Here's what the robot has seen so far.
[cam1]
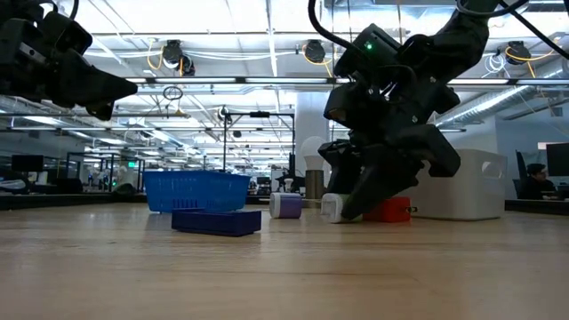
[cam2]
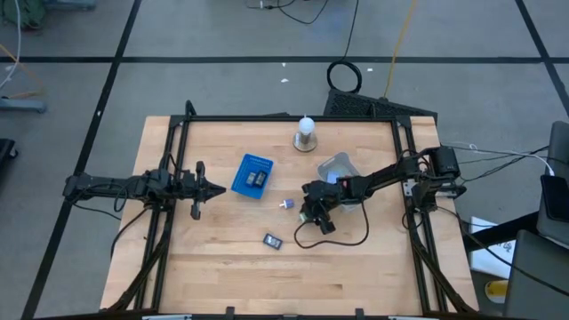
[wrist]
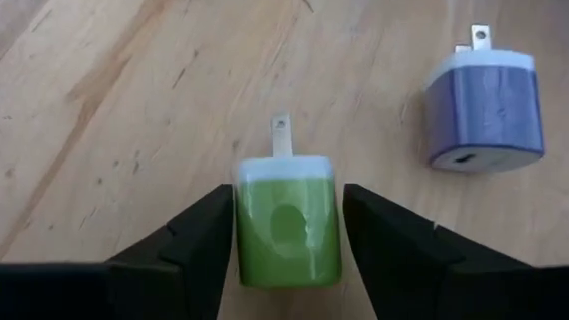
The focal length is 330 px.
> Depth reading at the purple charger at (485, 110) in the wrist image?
It's 9.9 cm away.
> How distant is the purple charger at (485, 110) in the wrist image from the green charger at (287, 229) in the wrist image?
About 7.1 cm apart.
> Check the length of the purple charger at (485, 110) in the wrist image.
Best guess, 5.3 cm.
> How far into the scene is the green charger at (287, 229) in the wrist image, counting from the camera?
Approximately 8.7 cm.
